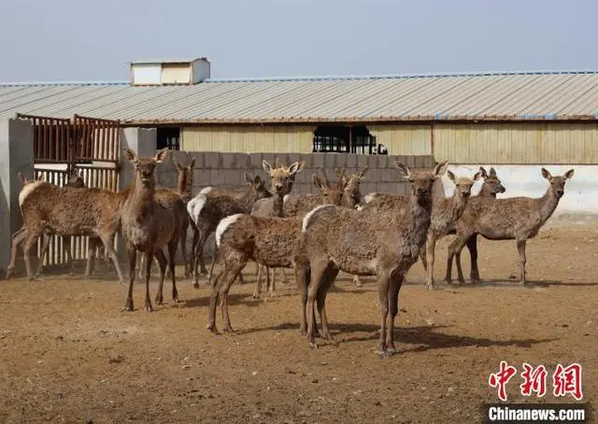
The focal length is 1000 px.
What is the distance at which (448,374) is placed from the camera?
31.0 feet

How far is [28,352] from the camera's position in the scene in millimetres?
10453

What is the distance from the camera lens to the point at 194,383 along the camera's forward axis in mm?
9094

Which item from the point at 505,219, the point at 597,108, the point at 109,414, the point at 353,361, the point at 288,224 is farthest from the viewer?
the point at 597,108

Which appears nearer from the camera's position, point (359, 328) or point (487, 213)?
point (359, 328)

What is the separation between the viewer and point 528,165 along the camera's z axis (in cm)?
2916

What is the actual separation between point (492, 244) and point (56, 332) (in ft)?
48.5

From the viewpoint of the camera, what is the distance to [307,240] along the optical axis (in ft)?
36.4

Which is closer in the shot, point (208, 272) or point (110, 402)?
point (110, 402)

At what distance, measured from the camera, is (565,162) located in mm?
28766

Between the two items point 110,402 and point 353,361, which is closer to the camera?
point 110,402

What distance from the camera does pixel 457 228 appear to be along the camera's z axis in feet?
55.7

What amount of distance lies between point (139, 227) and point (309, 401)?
572cm

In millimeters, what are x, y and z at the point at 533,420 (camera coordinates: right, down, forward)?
(1843, 1637, 7820)

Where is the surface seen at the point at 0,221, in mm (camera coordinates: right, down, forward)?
(-5070, 167, 16938)

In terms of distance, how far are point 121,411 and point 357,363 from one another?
2.77 meters

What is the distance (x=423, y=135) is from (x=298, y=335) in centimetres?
2003

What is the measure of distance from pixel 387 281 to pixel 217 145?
2274cm

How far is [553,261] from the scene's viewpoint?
20250mm

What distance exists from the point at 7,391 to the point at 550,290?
9.46 meters

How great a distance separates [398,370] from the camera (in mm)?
9648

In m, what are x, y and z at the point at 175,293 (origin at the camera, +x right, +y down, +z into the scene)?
(-1.73, 1.14, 13.96)

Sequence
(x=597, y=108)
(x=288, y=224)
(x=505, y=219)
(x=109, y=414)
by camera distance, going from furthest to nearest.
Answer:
(x=597, y=108), (x=505, y=219), (x=288, y=224), (x=109, y=414)
